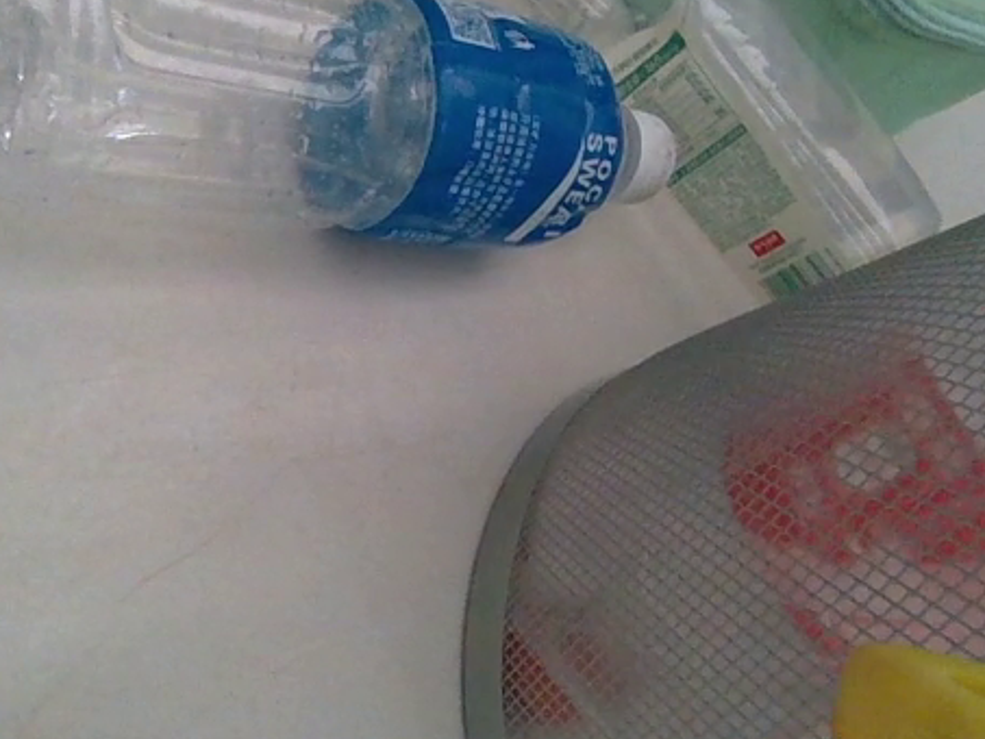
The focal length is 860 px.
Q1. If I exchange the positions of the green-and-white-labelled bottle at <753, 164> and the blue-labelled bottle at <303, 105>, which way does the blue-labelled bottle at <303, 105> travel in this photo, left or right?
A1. Right

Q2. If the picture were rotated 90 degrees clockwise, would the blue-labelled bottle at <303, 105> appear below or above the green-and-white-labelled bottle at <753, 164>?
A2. Above

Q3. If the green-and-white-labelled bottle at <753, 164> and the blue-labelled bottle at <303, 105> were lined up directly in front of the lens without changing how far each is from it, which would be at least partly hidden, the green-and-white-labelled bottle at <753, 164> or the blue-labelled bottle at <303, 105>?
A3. The green-and-white-labelled bottle

